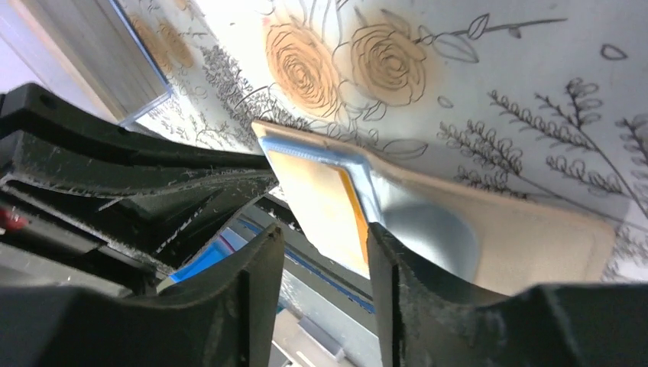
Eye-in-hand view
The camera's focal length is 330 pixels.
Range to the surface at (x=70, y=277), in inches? 5.8 in
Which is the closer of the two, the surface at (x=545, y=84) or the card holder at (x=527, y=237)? the surface at (x=545, y=84)
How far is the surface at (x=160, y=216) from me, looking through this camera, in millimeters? 174 mm
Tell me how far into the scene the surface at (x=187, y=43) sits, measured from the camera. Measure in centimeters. 17.7 cm
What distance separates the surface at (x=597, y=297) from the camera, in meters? 0.033 m
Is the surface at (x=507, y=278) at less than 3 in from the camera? no
